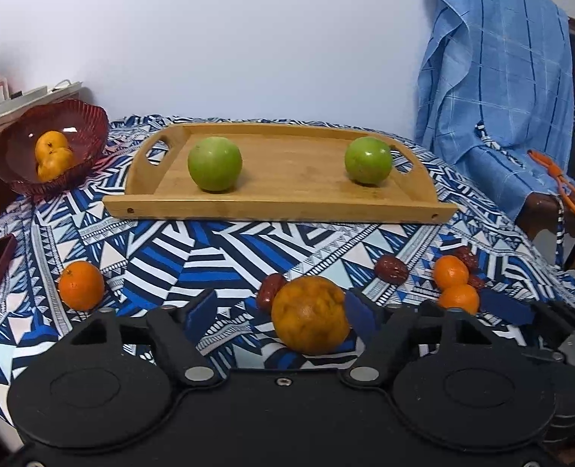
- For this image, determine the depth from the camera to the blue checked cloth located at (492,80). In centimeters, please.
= 53.9
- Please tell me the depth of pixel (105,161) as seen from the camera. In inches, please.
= 15.1
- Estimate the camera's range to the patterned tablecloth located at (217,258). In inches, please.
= 9.2
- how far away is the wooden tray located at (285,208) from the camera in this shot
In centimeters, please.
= 26.3
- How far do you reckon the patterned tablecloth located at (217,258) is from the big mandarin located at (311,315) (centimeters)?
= 11.1
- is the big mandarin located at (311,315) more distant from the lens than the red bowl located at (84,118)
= no
